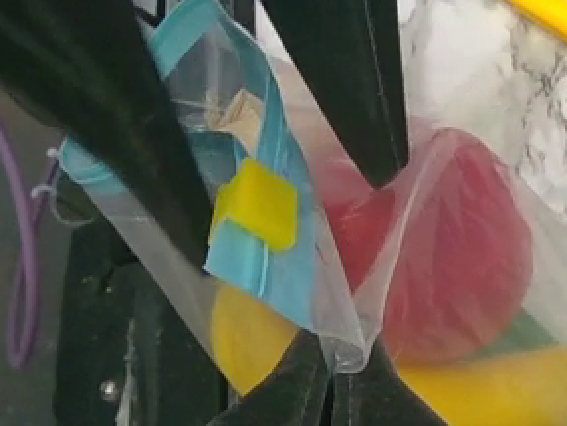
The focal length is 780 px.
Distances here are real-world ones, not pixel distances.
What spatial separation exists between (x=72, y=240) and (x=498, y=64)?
0.315m

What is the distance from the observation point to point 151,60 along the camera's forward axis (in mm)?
122

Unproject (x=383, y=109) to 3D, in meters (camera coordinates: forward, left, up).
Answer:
(0.147, -0.019, 0.019)

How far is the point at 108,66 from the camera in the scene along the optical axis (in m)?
0.117

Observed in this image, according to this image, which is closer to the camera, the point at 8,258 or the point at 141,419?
the point at 141,419

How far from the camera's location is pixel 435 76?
17.56 inches

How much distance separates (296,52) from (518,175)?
25.1 centimetres

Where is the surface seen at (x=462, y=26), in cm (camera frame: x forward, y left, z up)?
(45.3, -10.6, 11.0)

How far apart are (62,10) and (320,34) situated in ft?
0.176

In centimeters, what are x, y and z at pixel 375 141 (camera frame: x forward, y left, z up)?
(15.1, -1.8, 1.4)

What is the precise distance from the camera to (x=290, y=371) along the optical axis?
109mm

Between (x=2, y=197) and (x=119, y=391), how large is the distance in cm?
24.3

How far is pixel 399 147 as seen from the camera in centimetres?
15.3

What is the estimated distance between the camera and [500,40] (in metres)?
0.432

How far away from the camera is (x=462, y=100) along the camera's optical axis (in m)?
0.427

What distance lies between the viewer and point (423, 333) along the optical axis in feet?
0.688

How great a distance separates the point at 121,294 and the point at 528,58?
0.937ft

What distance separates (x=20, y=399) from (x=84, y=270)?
90 millimetres

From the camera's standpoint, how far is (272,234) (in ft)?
0.370
